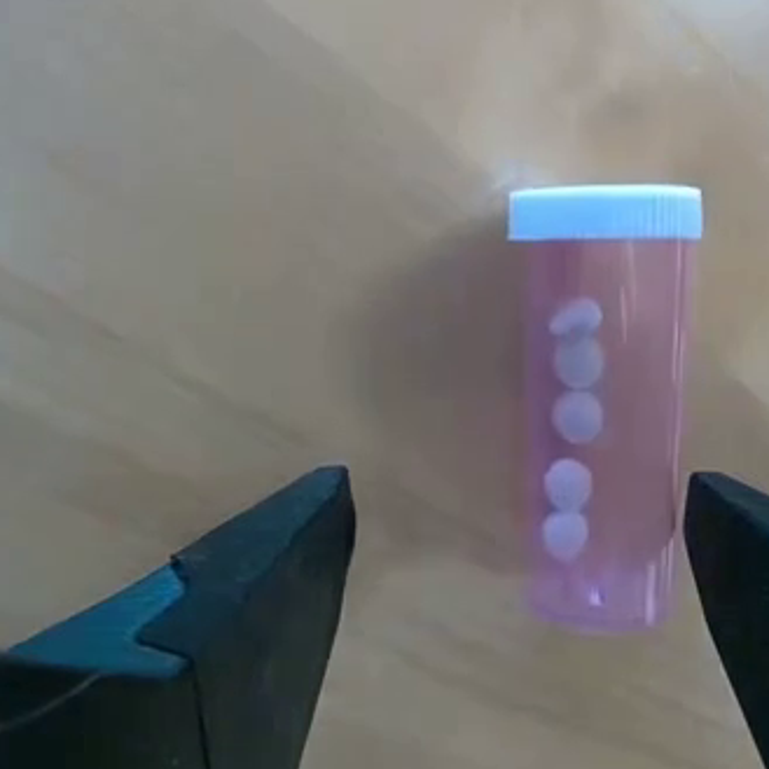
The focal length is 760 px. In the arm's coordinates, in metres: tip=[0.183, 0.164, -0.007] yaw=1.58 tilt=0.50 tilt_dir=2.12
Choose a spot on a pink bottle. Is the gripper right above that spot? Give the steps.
Pink bottle: pixel (599, 417)
Going straight down, the gripper lands at: (497, 490)
Error right in the picture: about 0.010 m
Error up in the picture: about 0.012 m
Picture right, in the arm's axes = (cos(yaw), sin(yaw)) = (cos(1.58), sin(1.58)) = (-0.009, 1.000)
Picture up, in the arm's axes = (-sin(yaw), cos(yaw)) = (-1.000, -0.009)
Move = error right * picture right + error up * picture up = 0.010 * (-0.009, 1.000) + 0.012 * (-1.000, -0.009) = (-0.012, 0.010) m
Target = tip + move = (0.183, 0.164) + (-0.012, 0.010) = (0.171, 0.174) m
Length of the move = sqrt((-0.012)^2 + 0.010^2) = 0.016 m
Lined up (within 0.02 m)? 0.016 < 0.02, so yes
